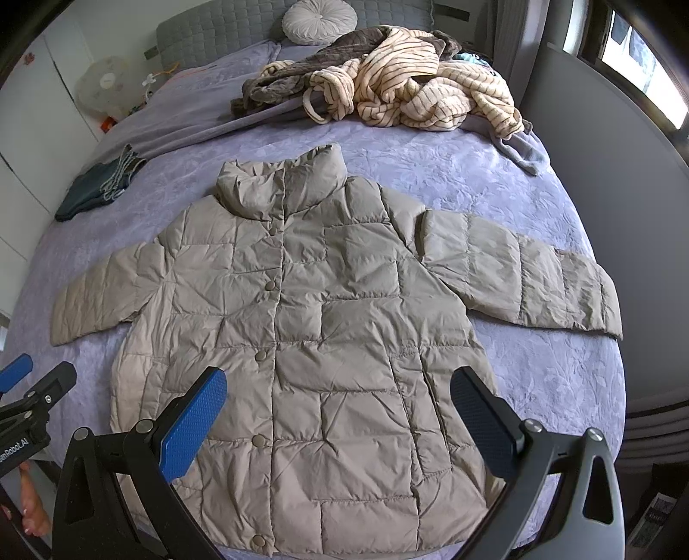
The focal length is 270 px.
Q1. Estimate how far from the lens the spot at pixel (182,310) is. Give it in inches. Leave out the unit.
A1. 12.2

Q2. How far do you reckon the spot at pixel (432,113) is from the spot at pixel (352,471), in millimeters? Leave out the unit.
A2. 619

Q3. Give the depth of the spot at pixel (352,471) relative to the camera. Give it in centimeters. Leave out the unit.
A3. 21.2

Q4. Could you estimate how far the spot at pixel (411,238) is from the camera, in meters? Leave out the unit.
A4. 0.333

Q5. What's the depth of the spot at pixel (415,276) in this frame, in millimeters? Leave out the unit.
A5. 307

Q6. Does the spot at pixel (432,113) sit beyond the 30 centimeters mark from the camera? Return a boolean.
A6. true

